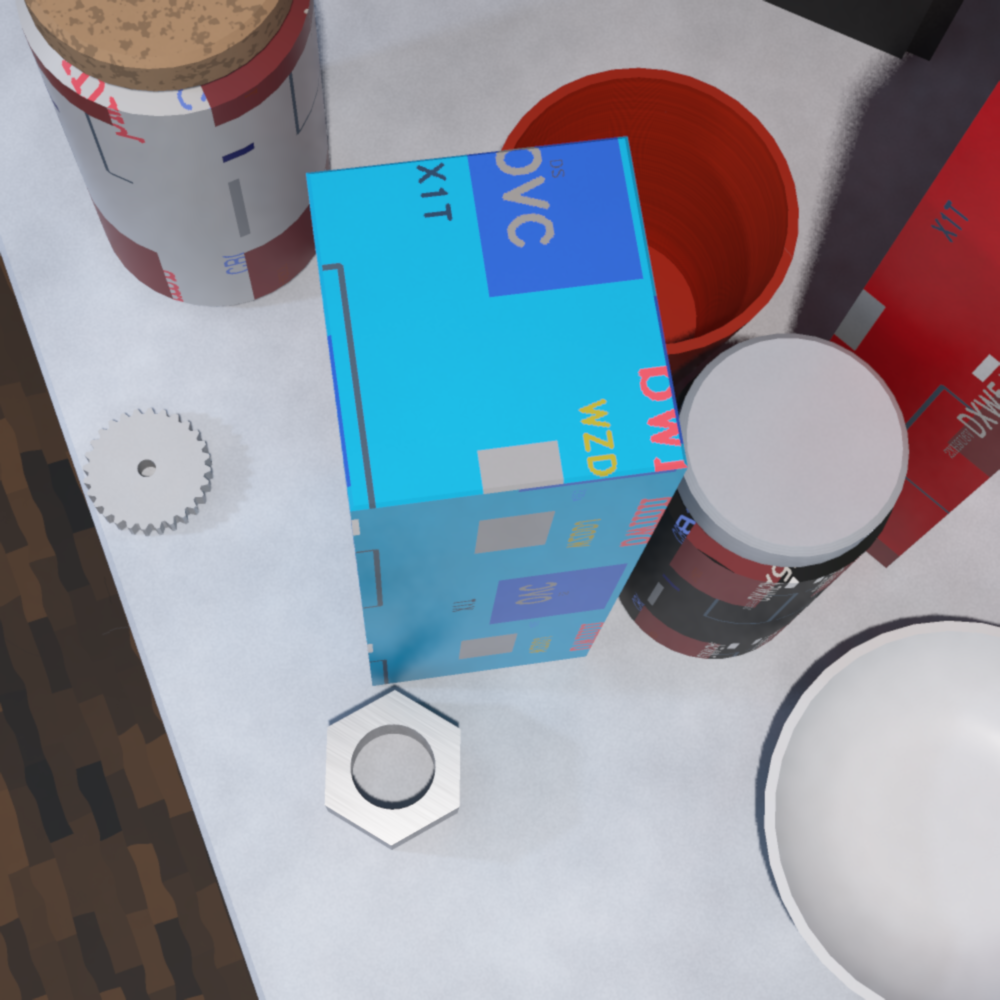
Find the depth of the gear at [141, 452]. Use a full sentence. Answer: Looking through the camera, the gear at [141, 452] is about 543 millimeters away.
Does the jar at [768, 493] appear closer to the camera than point [410, 65] in this picture? Answer: Yes
Tell me how far into the scene point [846, 777] sits, measured from the camera. Use a full sentence. Answer: From the viewpoint of this photo, point [846, 777] is 531 millimeters away.
distance from camera to point [681, 939]? Tell me briefly. Answer: Measured from the camera, point [681, 939] is 521 millimeters away.
What's the camera depth reading for the box at [494, 399]? Use a full sentence. Answer: In this image, the depth of the box at [494, 399] is roughly 343 millimeters.
Which is at less depth: point [543, 460] or the nut at [371, 727]? Use a full sentence. Answer: Comparing how far point [543, 460] and the nut at [371, 727] are from the camera, the nearer is point [543, 460].
Please compute the straight-line distance between point [543, 460] and the gear at [141, 452]. Use a full sentence. Answer: Between point [543, 460] and the gear at [141, 452], the distance is 235 millimeters.
Report the depth value at point [589, 853]. Tell me briefly. Answer: Point [589, 853] appears at a camera distance of 526 millimeters.
